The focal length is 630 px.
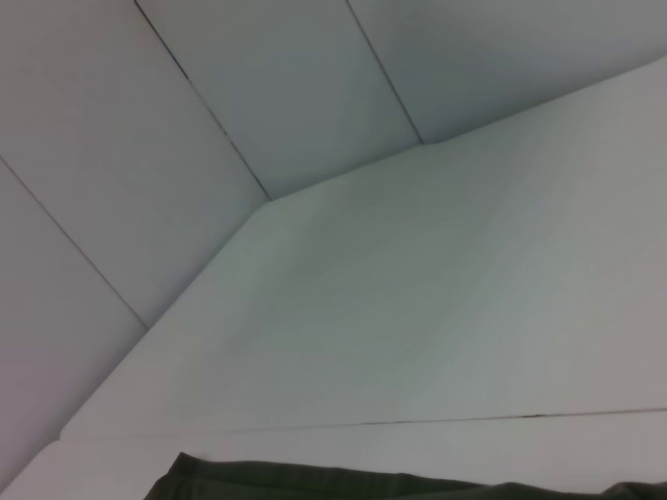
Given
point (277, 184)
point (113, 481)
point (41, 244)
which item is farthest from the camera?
point (277, 184)

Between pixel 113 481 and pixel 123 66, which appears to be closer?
pixel 113 481

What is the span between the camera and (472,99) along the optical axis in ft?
3.061

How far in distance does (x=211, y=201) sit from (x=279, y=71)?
0.916 ft

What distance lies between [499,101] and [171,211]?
1.909 ft

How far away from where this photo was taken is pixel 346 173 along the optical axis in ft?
3.716

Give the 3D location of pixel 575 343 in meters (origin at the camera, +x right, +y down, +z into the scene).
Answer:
(0.173, 0.066, 0.464)

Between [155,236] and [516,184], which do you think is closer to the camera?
[516,184]

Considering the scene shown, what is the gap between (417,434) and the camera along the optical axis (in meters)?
0.477

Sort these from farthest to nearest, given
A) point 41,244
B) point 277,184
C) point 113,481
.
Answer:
point 277,184, point 41,244, point 113,481

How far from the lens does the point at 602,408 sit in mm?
404

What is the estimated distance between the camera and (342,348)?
0.641m

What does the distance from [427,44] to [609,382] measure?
2.061 feet

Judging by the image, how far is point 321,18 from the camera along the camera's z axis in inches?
37.87

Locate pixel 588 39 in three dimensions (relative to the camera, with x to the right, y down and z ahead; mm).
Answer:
(317, -273, 811)

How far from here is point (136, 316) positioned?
1040mm

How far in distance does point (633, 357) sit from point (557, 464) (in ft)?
0.306

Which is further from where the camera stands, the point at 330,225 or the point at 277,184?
the point at 277,184

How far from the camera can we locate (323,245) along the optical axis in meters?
0.907

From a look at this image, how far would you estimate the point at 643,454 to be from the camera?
1.186ft

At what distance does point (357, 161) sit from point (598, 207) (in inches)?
22.38

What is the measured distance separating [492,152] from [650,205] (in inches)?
12.27

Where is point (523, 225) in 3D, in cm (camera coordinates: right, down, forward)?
(18.7, -2.8, 64.3)
